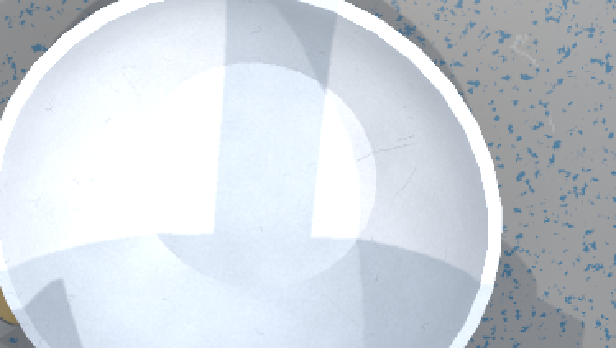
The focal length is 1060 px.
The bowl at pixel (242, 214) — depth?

272 mm.

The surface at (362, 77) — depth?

250 mm.

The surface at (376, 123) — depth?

258 mm.

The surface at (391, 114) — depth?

252 mm.

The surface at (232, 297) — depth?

279 mm.

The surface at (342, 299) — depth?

273 mm.

